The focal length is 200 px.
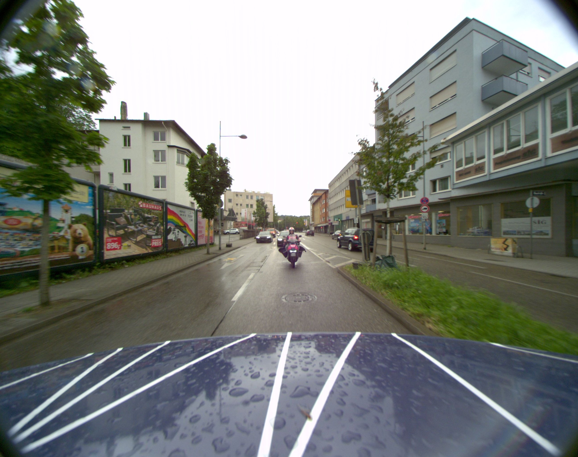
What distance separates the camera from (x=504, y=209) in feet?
50.4

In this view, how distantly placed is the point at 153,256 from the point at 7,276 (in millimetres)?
5247

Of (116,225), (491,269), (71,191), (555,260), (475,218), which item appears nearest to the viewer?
(71,191)

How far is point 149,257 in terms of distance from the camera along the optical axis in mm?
9717

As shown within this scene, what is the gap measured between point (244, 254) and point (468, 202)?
57.2ft

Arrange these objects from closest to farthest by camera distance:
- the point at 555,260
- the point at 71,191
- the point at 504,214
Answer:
the point at 71,191 < the point at 555,260 < the point at 504,214

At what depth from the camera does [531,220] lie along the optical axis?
12.5 m

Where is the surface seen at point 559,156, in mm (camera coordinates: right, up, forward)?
(13529, 3715, 10186)

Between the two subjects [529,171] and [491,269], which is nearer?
[491,269]

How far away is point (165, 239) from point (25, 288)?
5.84 metres

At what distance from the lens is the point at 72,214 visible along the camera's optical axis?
630 centimetres

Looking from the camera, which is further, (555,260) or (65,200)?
(555,260)

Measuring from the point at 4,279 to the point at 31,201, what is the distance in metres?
2.61

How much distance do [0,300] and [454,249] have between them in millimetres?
22763

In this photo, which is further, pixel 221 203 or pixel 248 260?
pixel 221 203

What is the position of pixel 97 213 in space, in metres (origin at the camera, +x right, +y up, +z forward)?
(-6.71, 0.61, 7.07)

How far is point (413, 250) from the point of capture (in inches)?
627

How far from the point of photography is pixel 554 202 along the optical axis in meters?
11.6

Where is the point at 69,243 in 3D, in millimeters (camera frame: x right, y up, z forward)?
(-6737, -385, 6209)

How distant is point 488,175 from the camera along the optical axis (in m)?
13.9

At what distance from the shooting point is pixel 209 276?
7.63 metres

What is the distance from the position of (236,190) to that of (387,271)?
73.5m

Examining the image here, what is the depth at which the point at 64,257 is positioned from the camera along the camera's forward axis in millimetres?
6059
